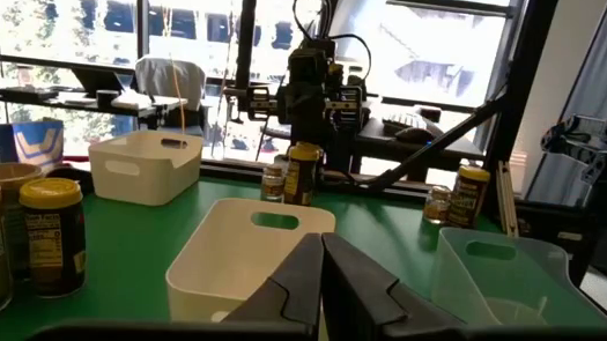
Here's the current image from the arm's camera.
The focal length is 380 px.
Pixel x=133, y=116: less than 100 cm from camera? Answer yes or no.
No
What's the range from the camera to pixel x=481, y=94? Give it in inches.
About 134.7 in
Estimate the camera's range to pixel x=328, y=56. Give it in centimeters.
About 64.9 cm
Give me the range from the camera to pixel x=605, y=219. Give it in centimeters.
About 76.3 cm
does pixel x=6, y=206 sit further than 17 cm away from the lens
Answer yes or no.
Yes
